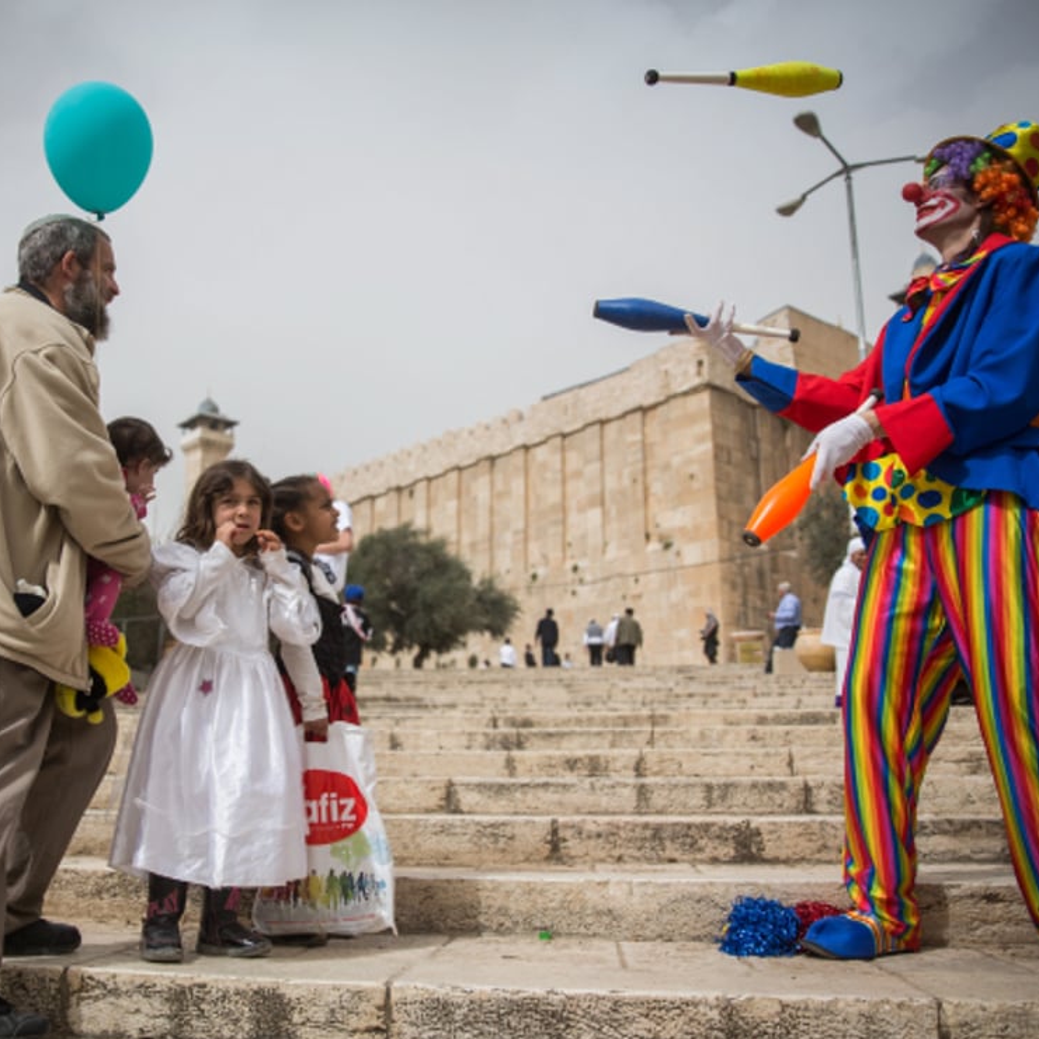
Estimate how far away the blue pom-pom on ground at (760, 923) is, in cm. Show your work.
Endpoints: (722, 932), (800, 932)
Actual size ~ 21.8 cm
Apparent size = 800 - 722 = 78 px
Focal length ~ 1000 px
Distance from the camera = focal length * actual size / apparent size = 1000 * 21.8 / 78 = 279.5 cm
